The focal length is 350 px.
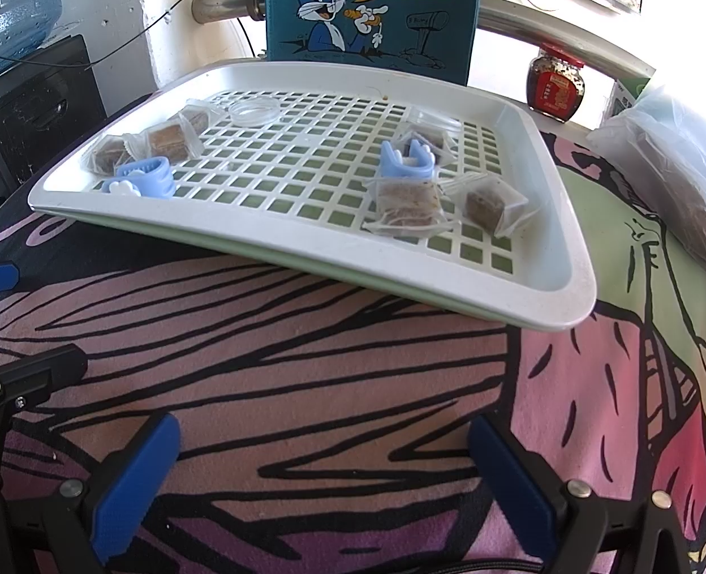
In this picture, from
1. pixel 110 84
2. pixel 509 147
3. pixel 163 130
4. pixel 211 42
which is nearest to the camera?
pixel 163 130

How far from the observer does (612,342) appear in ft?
0.46

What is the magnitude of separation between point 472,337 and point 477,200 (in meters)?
0.07

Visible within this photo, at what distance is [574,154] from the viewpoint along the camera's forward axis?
27.7 cm

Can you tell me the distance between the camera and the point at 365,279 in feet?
0.37

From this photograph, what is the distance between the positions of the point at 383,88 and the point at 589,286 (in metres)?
0.25

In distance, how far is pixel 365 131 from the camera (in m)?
0.23

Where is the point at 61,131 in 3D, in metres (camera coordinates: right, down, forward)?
(-0.388, -0.227, 0.312)

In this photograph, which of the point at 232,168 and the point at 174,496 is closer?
the point at 174,496

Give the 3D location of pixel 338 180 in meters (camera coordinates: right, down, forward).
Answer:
(-0.008, -0.059, 0.186)

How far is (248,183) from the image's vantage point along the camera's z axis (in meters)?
0.18

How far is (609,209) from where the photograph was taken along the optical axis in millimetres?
224

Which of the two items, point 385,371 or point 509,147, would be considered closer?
point 385,371

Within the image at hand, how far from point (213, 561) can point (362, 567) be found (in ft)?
0.15

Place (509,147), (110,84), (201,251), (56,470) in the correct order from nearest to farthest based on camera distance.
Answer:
(56,470)
(201,251)
(509,147)
(110,84)

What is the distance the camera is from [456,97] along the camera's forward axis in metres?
0.27

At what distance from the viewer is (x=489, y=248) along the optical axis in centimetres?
15.8

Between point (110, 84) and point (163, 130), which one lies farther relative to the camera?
point (110, 84)

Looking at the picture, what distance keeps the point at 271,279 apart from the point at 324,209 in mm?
44

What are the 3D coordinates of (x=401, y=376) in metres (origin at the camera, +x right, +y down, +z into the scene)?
(0.018, 0.033, 0.124)

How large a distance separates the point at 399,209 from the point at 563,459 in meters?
0.12

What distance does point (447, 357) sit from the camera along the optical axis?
5.15 inches

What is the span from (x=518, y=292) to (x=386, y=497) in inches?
3.13
